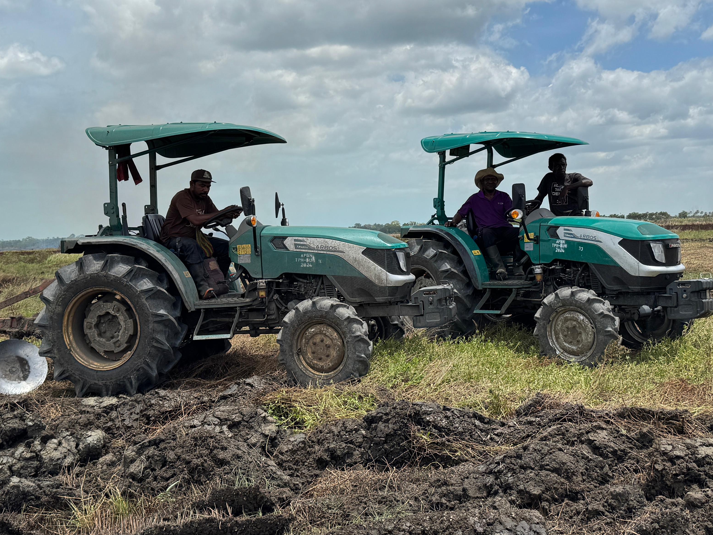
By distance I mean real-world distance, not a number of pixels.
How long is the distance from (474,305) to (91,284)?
4.42 meters

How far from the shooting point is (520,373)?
271 inches

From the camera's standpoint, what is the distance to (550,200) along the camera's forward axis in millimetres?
9090

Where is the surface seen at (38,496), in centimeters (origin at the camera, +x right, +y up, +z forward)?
(-210, -151, 490)

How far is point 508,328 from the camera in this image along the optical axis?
9.20m

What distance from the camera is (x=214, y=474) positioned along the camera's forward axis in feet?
15.9

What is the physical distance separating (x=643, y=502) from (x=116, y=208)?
5526 mm

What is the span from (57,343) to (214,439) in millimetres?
2735

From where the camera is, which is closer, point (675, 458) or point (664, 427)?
point (675, 458)

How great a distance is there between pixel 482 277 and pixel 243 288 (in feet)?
9.76

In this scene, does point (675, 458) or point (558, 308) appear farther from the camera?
point (558, 308)

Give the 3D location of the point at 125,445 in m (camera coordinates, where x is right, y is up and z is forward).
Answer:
(-1.77, -1.36, 5.65)

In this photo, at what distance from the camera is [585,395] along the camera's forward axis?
20.5ft

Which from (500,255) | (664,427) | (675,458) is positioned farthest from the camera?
(500,255)

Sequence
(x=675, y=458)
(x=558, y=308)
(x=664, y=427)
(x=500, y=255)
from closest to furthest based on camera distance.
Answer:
(x=675, y=458) < (x=664, y=427) < (x=558, y=308) < (x=500, y=255)

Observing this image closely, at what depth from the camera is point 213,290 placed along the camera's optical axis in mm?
7218

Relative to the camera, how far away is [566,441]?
487cm

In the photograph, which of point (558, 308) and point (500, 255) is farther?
point (500, 255)

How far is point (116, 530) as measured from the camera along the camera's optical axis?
4.50 meters

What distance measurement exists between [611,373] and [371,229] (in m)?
2.67

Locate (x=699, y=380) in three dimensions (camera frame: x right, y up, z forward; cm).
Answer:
(316, -104, 670)

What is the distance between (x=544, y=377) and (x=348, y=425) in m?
2.24

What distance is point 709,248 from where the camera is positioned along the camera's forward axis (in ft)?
87.9
